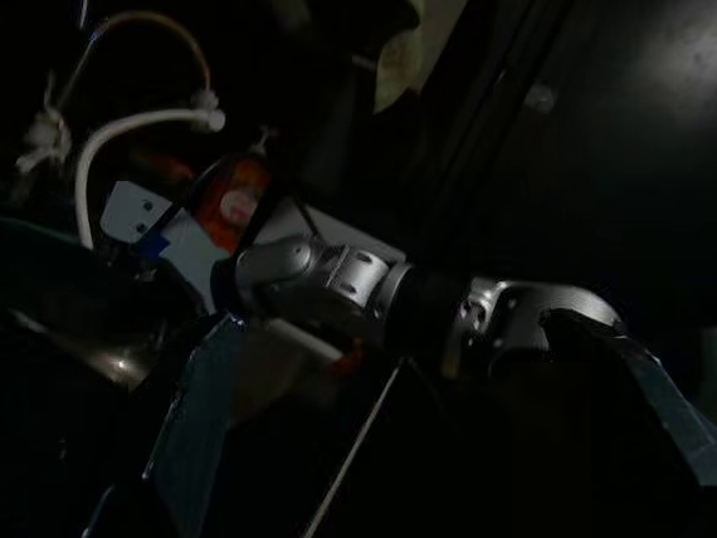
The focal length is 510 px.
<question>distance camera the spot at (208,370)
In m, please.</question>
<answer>About 0.087 meters.</answer>
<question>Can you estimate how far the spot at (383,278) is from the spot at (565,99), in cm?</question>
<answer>About 83.9 centimeters.</answer>
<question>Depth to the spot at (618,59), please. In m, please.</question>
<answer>About 0.966 meters.</answer>
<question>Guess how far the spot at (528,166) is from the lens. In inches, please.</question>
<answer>About 39.1 inches.</answer>
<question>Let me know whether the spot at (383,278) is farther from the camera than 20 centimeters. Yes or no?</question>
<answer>Yes.</answer>
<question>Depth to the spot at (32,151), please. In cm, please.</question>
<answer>About 58.5 centimeters.</answer>
